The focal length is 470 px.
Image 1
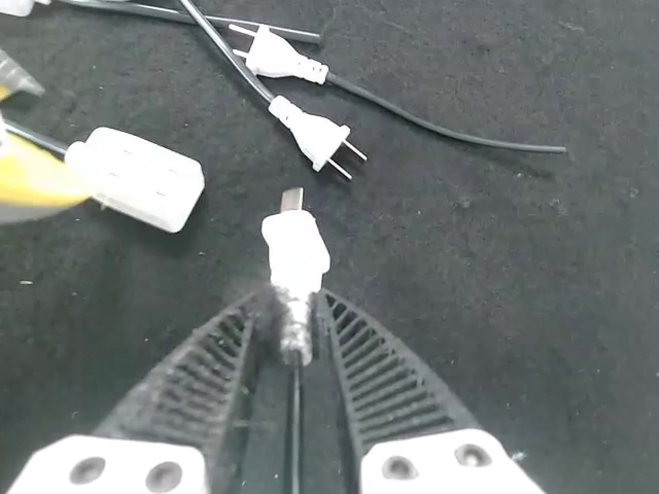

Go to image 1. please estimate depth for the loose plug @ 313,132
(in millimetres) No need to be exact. 220 mm
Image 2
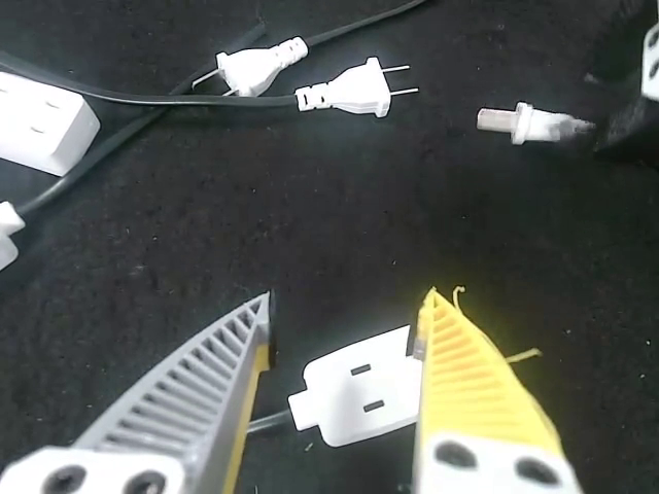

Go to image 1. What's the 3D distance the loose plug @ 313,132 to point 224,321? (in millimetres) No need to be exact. 129 mm
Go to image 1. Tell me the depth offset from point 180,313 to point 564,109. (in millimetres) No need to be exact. 51 mm
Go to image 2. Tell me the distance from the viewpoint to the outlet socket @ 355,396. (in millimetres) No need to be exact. 147 mm
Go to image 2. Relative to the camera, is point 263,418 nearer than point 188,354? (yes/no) No
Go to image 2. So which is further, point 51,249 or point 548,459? Point 51,249
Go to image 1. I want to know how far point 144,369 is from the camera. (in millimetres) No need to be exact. 198 mm
